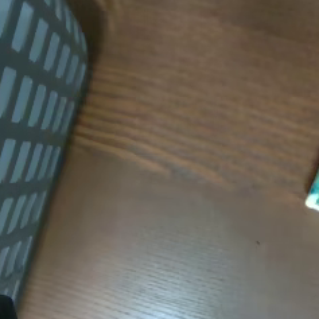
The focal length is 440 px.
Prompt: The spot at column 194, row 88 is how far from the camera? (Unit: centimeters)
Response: 38.7 centimeters

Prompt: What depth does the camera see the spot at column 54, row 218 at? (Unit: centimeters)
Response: 40.2 centimeters

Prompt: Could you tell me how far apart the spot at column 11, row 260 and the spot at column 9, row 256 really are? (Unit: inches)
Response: 0.3 inches

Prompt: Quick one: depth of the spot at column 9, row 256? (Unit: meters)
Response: 0.335 meters

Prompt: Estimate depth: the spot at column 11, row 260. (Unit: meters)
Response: 0.342 meters

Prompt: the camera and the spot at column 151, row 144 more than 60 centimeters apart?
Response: No

